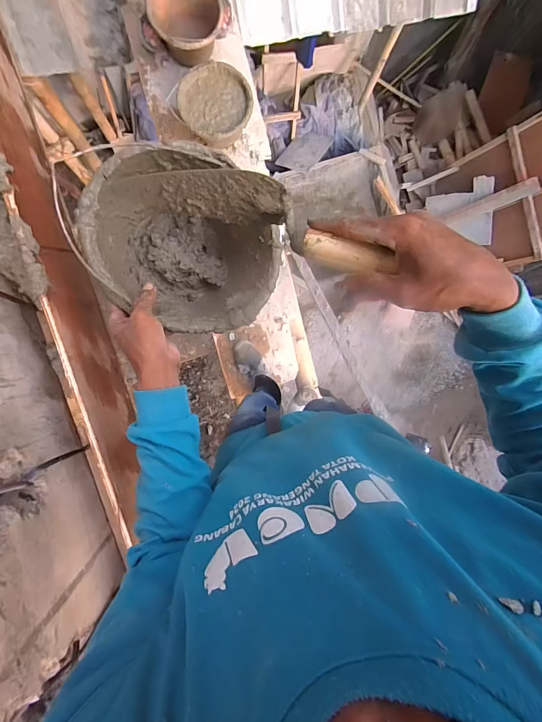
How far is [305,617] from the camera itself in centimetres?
19.6

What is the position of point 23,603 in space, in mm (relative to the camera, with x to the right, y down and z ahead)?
(-265, 260, 382)

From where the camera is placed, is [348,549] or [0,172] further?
[0,172]

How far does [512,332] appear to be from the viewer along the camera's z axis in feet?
0.945

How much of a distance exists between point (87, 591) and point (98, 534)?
82mm

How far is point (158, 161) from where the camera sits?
44.8 cm

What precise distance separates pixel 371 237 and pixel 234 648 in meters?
0.303

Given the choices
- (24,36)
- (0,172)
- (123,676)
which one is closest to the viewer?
(123,676)

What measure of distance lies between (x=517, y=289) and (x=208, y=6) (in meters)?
1.423

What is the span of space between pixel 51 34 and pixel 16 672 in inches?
88.84

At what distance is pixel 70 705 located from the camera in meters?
0.204

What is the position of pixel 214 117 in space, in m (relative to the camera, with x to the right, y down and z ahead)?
(-0.185, -0.798, 1.164)

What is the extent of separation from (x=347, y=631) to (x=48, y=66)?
2.344 metres

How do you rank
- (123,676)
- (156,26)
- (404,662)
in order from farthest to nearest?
(156,26), (123,676), (404,662)

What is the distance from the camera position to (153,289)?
0.447m

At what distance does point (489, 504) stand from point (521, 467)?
13.3cm

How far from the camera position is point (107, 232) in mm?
467

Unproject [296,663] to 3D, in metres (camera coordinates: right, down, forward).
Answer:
(0.012, 0.149, 0.175)

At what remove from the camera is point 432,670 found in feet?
0.504

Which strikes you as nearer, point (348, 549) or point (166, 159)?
point (348, 549)

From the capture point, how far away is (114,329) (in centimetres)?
42.6

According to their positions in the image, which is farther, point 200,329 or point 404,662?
point 200,329

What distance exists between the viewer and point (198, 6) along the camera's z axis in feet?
3.716
